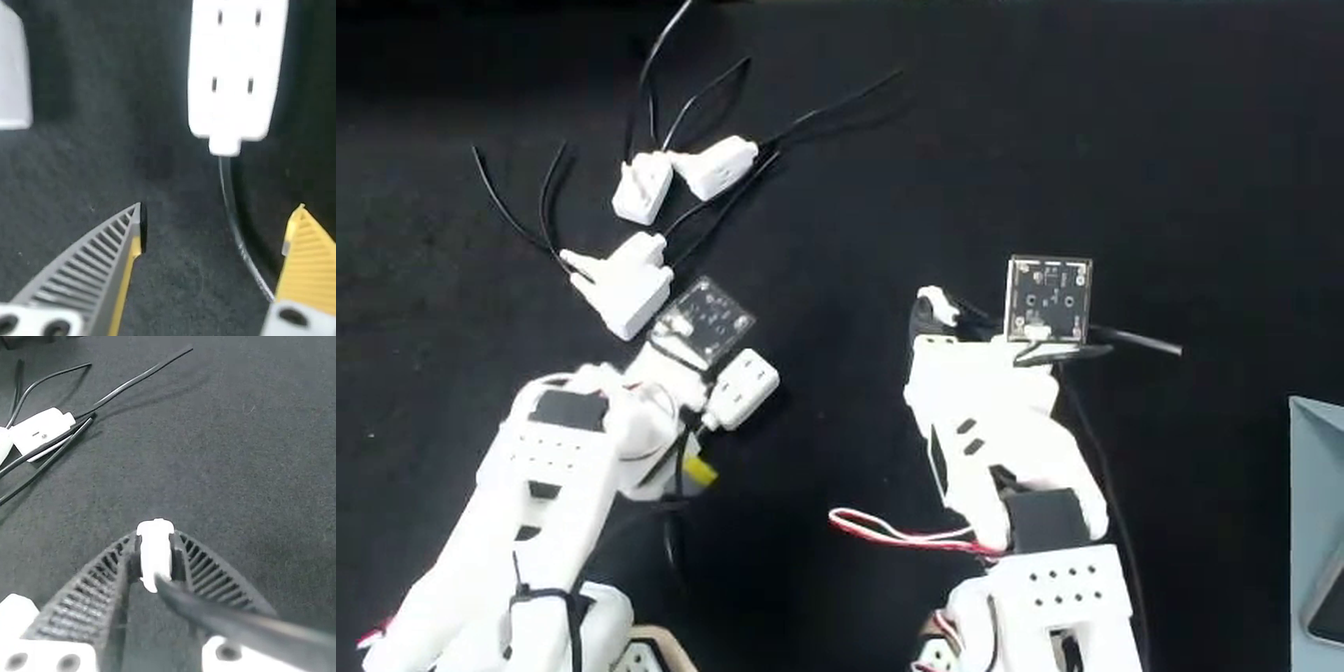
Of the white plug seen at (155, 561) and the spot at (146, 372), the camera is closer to the white plug seen at (155, 561).
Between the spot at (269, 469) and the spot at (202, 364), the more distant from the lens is the spot at (202, 364).
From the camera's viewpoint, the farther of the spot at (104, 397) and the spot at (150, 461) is the spot at (104, 397).
